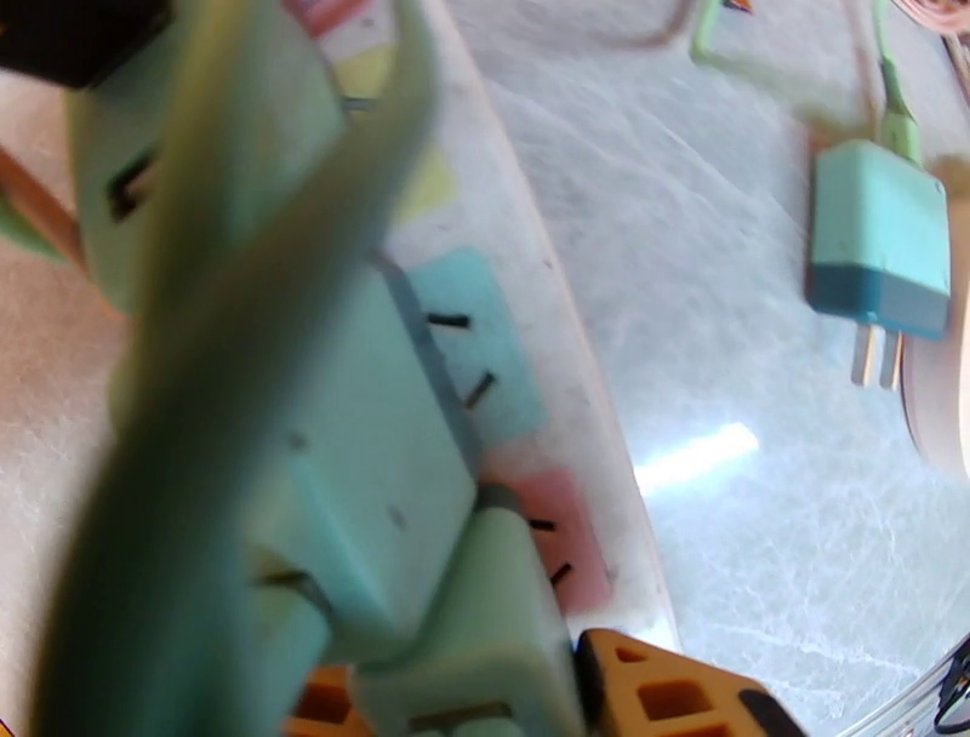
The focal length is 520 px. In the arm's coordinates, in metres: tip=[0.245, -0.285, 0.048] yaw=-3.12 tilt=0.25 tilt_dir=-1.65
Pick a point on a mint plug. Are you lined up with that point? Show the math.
Mint plug: pixel (486, 630)
Going straight down, the gripper lands at: (492, 539)
Offset right in the image ≈ -0.003 m
Offset up in the image ≈ 0.027 m (as if seen from straight overhead; perspective puts the point's pixel below the landing spot)
Image right, in the arm's axes = (cos(yaw), sin(yaw)) = (cos(-3.12), sin(-3.12)) = (-1.000, -0.022)
Image up, in the arm's axes = (-sin(yaw), cos(yaw)) = (0.022, -1.000)
Move = offset right · image right + offset up · image up = -0.003 · (-1.000, -0.022) + 0.027 · (0.022, -1.000) = (0.004, -0.027) m
Goal = tip + move = (0.245, -0.285) + (0.004, -0.027) = (0.249, -0.312) m
Distance to move = √(0.004² + (-0.027)²) = 0.027 m
Lined up (within 0.02 m)? 0.027 ≥ 0.02, so no
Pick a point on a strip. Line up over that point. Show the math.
Strip: pixel (532, 291)
Going straight down, the gripper lands at: (492, 539)
Offset right in the image ≈ 0.005 m
Offset up in the image ≈ 0.064 m
Image right, in the arm's axes = (cos(yaw), sin(yaw)) = (cos(-3.12), sin(-3.12)) = (-1.000, -0.022)
Image up, in the arm's axes = (-sin(yaw), cos(yaw)) = (0.022, -1.000)
Move = offset right · image right + offset up · image up = 0.005 · (-1.000, -0.022) + 0.064 · (0.022, -1.000) = (-0.004, -0.064) m
Goal = tip + move = (0.245, -0.285) + (-0.004, -0.064) = (0.241, -0.349) m
Distance to move = √((-0.004)² + (-0.064)²) = 0.064 m
Lined up before moving (within 0.02 m)? 0.064 ≥ 0.02, so no
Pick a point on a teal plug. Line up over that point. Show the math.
Teal plug: pixel (880, 235)
Going straight down, the gripper lands at: (492, 539)
Offset right in the image ≈ 0.088 m
Offset up in the image ≈ 0.082 m
Image right, in the arm's axes = (cos(yaw), sin(yaw)) = (cos(-3.12), sin(-3.12)) = (-1.000, -0.022)
Image up, in the arm's axes = (-sin(yaw), cos(yaw)) = (0.022, -1.000)
Move = offset right · image right + offset up · image up = 0.088 · (-1.000, -0.022) + 0.082 · (0.022, -1.000) = (-0.086, -0.084) m
Goal = tip + move = (0.245, -0.285) + (-0.086, -0.084) = (0.159, -0.369) m
Distance to move = √((-0.086)² + (-0.084)²) = 0.120 m
Lined up before moving (within 0.02 m)? 0.120 ≥ 0.02, so no
